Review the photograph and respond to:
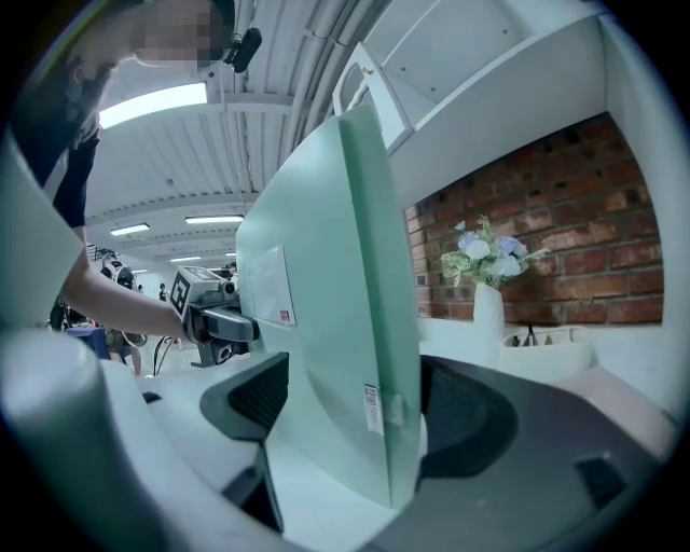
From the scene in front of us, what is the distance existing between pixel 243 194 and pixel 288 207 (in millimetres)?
3403

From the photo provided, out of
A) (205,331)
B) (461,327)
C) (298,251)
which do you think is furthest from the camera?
(461,327)

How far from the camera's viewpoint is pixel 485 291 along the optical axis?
284 millimetres

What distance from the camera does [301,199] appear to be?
0.289ft

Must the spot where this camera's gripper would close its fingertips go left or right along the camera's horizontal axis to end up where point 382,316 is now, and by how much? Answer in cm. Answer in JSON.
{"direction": "right", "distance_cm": 2.0}

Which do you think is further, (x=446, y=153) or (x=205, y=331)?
(x=446, y=153)

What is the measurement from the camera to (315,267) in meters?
0.08

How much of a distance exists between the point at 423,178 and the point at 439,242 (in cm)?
24.6

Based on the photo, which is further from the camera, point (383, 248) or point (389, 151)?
point (389, 151)

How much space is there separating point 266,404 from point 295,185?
0.401ft

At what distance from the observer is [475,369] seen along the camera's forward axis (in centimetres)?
5.3

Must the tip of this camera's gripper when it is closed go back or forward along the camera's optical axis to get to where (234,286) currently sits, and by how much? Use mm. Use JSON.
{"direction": "forward", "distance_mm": 138}

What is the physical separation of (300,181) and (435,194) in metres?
0.62

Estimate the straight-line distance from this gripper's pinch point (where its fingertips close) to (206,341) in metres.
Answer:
0.22

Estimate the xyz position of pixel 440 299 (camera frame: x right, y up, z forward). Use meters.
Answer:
(0.341, -0.083, 0.560)

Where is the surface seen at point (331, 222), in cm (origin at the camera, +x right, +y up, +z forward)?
(-0.8, 2.5, 7.3)

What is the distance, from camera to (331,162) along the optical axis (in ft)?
0.23

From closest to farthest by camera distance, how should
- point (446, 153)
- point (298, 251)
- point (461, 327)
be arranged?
point (298, 251) → point (446, 153) → point (461, 327)

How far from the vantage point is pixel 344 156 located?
0.209 feet

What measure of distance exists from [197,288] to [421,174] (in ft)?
1.77

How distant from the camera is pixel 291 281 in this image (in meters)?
0.10

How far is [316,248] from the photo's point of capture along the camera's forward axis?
0.08 metres

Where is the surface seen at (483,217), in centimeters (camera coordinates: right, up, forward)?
(40.2, 17.9, 39.0)

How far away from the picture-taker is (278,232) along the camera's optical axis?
0.10 metres

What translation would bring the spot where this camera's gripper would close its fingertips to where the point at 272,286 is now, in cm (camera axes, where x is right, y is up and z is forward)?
(-5.0, 4.6, 0.7)

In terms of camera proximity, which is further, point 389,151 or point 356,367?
point 389,151

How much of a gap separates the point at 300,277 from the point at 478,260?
0.32 m
